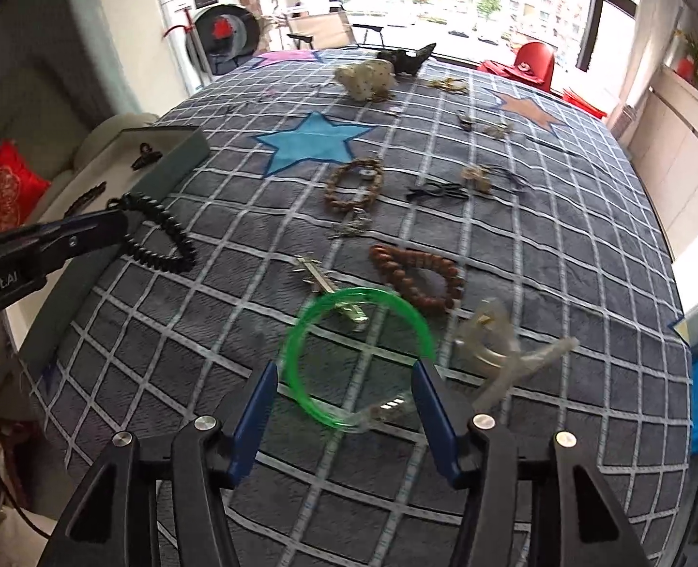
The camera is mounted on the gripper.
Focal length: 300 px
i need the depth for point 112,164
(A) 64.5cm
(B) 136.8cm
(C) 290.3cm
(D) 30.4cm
D

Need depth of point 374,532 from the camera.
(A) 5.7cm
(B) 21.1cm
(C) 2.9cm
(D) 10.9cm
D

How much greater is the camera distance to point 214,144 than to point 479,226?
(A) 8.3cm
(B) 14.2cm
A

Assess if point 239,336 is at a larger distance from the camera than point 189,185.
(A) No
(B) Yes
A

